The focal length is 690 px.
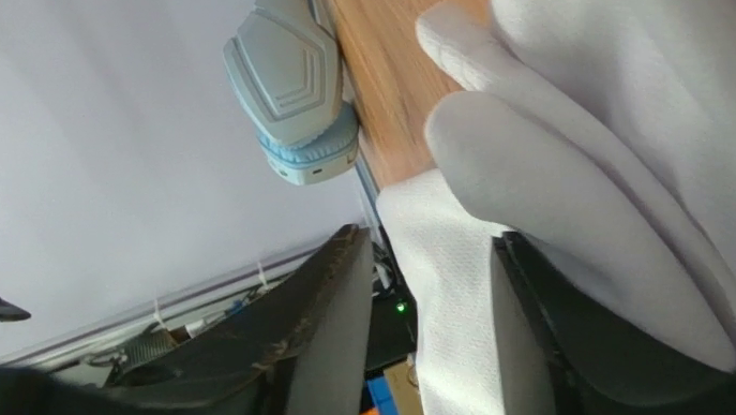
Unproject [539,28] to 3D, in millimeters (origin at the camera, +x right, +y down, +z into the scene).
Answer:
(30, -31, 116)

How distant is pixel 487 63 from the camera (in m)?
0.13

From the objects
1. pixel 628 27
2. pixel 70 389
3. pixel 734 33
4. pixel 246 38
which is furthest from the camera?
pixel 246 38

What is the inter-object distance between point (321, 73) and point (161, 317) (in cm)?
62.4

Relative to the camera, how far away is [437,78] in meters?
0.26

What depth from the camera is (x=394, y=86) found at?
0.36 m

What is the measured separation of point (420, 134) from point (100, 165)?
0.59 meters

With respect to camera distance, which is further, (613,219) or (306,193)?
(306,193)

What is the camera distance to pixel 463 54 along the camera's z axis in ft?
0.45

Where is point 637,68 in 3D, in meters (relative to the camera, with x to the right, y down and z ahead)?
(0.039, -0.020, 0.096)

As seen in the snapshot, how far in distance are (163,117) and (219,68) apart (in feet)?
0.29

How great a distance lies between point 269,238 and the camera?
101.4cm

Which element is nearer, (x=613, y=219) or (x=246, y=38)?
(x=613, y=219)

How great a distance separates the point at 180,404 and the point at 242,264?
987 mm

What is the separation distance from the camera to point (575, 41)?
0.11 metres

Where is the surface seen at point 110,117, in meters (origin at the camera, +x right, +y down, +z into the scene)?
(-0.282, -0.101, 0.784)

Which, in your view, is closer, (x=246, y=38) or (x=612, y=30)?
(x=612, y=30)

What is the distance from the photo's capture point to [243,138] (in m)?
0.86

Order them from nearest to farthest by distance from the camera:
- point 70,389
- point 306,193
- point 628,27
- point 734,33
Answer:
point 70,389
point 734,33
point 628,27
point 306,193

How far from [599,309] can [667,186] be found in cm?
2.2

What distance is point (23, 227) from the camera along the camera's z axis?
2.826ft

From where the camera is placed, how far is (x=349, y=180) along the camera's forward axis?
977mm
